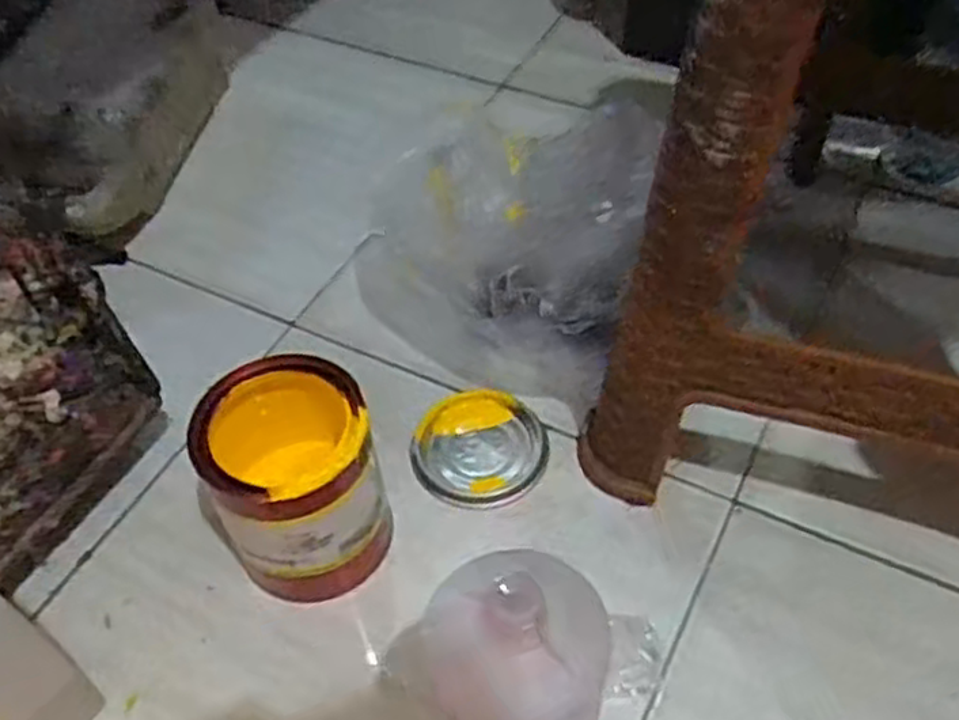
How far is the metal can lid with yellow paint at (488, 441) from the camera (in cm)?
70.1
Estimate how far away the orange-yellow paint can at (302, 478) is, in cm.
60.9
